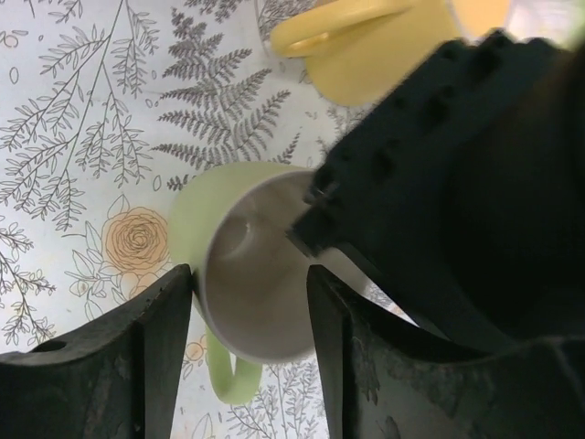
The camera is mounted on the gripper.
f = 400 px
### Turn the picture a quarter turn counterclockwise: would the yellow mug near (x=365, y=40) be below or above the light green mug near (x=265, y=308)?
Above

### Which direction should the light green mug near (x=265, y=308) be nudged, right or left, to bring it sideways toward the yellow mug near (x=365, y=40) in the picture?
Right

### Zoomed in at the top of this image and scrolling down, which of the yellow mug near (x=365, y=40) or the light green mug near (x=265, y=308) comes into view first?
The yellow mug

